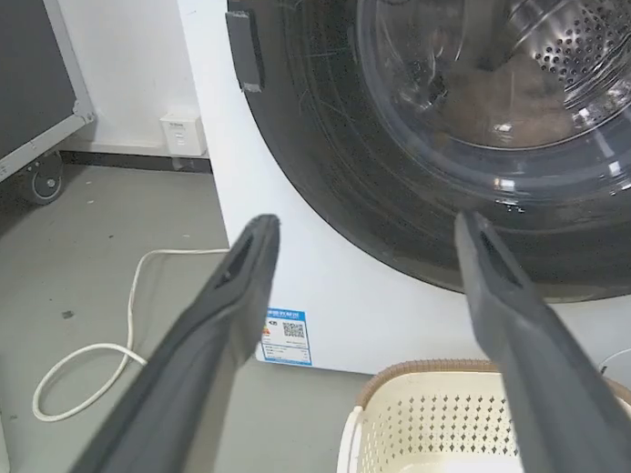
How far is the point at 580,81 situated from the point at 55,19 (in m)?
1.082

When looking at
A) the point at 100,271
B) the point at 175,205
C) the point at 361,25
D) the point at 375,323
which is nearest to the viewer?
the point at 361,25

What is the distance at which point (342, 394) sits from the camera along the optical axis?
2.077 feet

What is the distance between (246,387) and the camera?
26.09 inches

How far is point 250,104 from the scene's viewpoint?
0.381 meters

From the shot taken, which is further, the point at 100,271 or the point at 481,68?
the point at 100,271

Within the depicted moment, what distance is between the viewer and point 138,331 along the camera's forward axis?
776mm

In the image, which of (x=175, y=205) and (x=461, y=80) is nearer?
(x=461, y=80)

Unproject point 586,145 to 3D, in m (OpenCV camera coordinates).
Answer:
(0.255, -0.085, 0.383)

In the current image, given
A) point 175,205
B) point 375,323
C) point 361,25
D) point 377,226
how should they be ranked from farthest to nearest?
point 175,205, point 375,323, point 377,226, point 361,25

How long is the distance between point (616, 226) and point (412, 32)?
0.248m

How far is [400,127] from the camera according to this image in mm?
410

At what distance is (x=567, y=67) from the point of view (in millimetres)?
357

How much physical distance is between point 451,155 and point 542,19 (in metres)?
0.145

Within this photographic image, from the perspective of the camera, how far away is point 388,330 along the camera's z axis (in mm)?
554

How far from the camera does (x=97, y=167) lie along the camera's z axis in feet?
4.196

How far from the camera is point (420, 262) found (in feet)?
1.406

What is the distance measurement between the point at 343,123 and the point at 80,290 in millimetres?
698

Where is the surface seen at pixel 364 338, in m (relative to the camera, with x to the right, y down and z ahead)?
(0.063, 0.130, 0.573)

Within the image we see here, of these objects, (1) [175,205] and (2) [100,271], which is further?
(1) [175,205]

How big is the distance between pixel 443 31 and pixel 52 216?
3.372 ft

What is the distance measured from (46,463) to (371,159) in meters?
0.570

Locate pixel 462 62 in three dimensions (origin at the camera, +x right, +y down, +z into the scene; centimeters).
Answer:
(13.2, -15.8, 37.8)
